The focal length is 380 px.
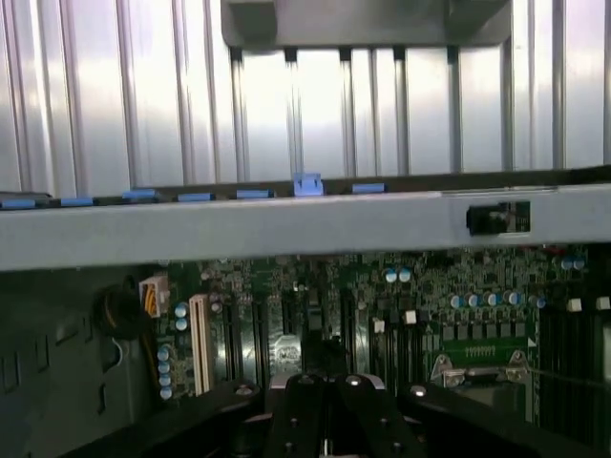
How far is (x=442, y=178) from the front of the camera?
0.263 metres

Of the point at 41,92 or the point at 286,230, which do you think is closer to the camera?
the point at 286,230

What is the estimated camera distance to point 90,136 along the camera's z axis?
0.890 feet

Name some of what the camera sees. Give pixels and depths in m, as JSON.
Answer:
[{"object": "motherboard", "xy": [430, 305], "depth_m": 0.265}]

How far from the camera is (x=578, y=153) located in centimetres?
28.1

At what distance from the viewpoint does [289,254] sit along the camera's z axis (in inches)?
4.38

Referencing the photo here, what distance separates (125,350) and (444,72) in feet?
0.953

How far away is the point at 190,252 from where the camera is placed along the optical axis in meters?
0.110

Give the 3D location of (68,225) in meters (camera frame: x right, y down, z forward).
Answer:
(-0.069, -0.002, 0.109)

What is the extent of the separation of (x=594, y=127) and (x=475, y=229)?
250 mm

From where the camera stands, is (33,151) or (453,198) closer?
(453,198)

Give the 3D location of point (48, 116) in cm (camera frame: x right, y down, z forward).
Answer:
(-18.6, -8.4, 26.9)

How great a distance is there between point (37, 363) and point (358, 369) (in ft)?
0.626

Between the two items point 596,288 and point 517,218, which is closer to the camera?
point 517,218

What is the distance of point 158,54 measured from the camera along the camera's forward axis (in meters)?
0.270

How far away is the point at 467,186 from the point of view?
0.860ft

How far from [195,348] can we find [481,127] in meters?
0.261

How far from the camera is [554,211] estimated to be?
0.368ft
